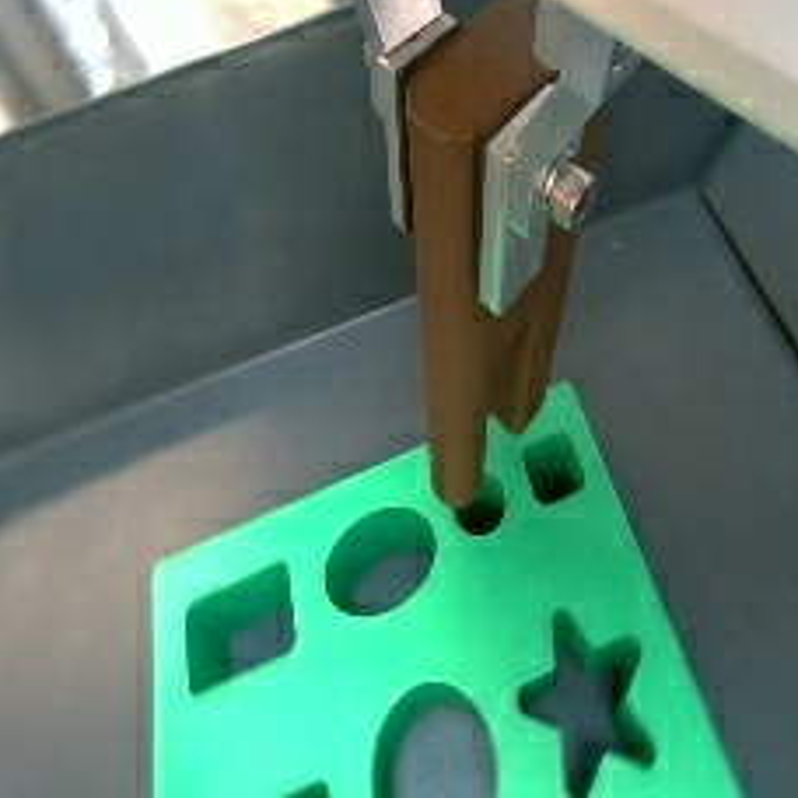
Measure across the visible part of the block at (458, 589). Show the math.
True span: about 24.1 cm
Edges: (152, 589), (656, 589)
Span in the image = 656 - 152 = 504 px
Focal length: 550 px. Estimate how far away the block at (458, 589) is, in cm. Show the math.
Depth = focal length * true span / span in the image = 550 * 24.1 / 504 = 26.3 cm
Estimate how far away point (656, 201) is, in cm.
39.9
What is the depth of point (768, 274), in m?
0.350
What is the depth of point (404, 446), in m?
0.341
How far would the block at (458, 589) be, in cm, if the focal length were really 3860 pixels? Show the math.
Depth = focal length * true span / span in the image = 3860 * 24.1 / 504 = 184.6 cm
